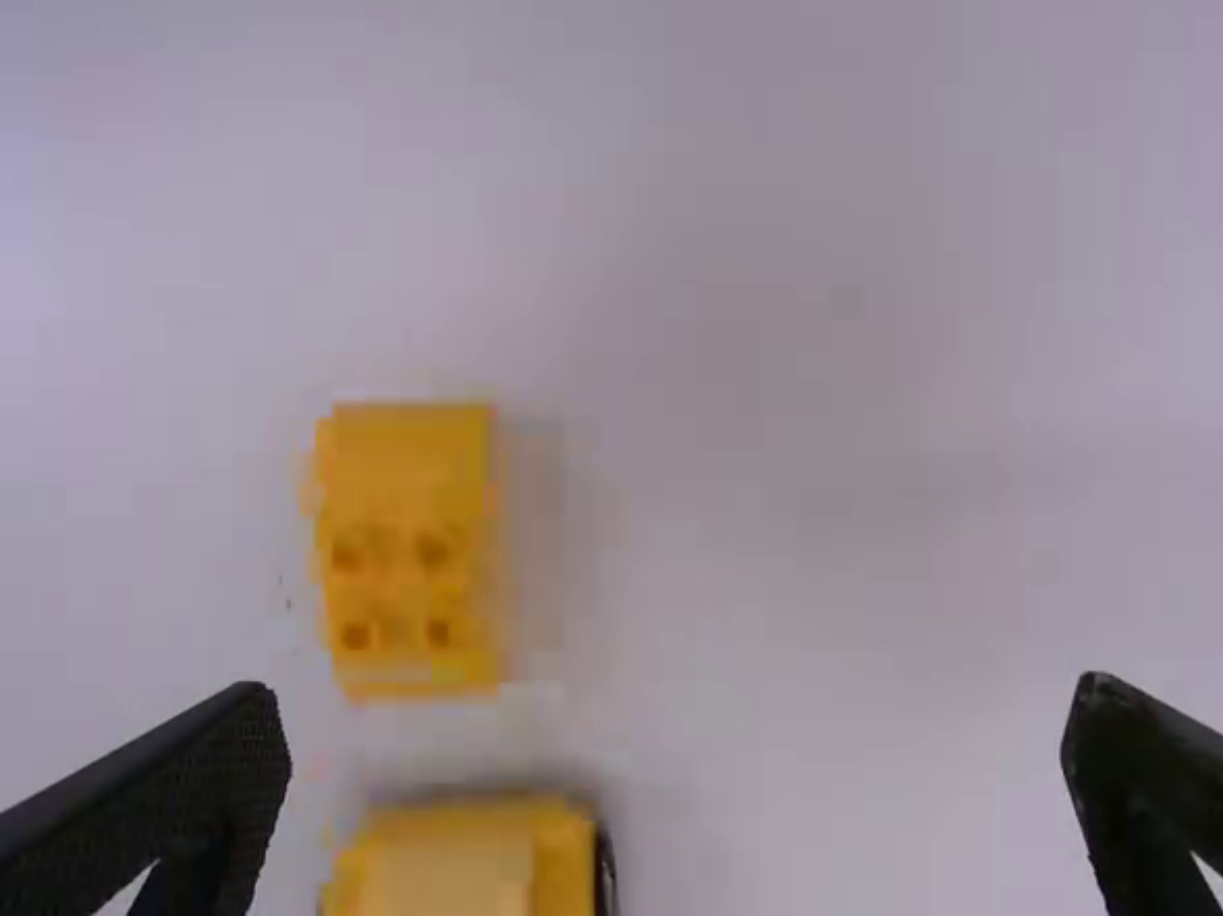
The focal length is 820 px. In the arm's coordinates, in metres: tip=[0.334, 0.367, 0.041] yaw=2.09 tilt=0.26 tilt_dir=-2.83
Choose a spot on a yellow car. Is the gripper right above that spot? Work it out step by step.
Yellow car: pixel (513, 854)
Spot straight below the gripper: (653, 527)
Offset right in the picture ≈ -0.028 m
Offset up in the picture ≈ -0.059 m
Picture right, in the arm's axes = (cos(yaw), sin(yaw)) = (cos(2.09), sin(2.09)) = (-0.496, 0.868)
Picture up, in the arm's axes = (-sin(yaw), cos(yaw)) = (-0.868, -0.496)
Move = offset right * picture right + offset up * picture up = -0.028 * (-0.496, 0.868) + (-0.059) * (-0.868, -0.496) = (0.065, 0.005) m
Target = tip + move = (0.334, 0.367) + (0.065, 0.005) = (0.399, 0.372) m
Distance to move = sqrt(0.065^2 + 0.005^2) = 0.065 m
Lined up (within 0.02 m)? 0.065 >= 0.02, so no
